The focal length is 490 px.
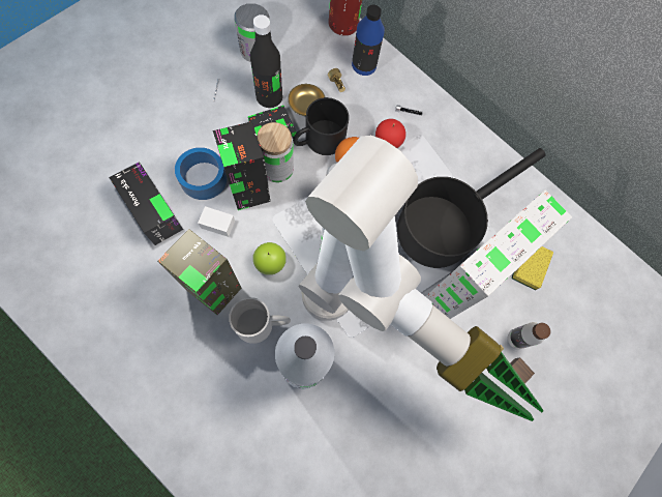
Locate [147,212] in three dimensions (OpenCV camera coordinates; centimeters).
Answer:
(-34.4, -6.7, 95.7)

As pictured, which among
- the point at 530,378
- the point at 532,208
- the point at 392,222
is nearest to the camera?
the point at 392,222

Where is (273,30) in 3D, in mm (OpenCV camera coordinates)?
(-135, -520, 1191)

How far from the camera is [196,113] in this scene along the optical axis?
3.645 feet

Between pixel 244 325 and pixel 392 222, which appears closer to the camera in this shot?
pixel 392 222

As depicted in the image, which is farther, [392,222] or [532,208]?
[532,208]

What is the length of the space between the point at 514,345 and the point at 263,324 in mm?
505

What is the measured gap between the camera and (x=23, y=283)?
3.212ft

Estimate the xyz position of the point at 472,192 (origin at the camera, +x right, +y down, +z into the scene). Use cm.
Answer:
(28.9, -11.5, 99.2)

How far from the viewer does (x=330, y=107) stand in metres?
1.070

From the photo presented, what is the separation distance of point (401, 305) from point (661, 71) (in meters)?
0.770

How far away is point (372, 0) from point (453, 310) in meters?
1.023

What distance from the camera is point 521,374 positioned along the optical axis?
3.108ft

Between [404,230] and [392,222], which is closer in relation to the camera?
[392,222]

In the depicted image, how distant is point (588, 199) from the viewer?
1345mm

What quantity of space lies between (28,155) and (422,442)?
976 millimetres

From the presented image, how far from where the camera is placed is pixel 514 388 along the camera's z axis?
2.297 ft

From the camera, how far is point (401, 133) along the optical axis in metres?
1.060

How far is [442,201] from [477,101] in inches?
19.62

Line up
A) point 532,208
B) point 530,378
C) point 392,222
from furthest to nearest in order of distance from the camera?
point 530,378 > point 532,208 > point 392,222

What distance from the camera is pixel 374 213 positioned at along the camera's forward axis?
1.536 feet

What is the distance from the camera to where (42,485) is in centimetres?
151.4

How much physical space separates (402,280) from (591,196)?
942mm
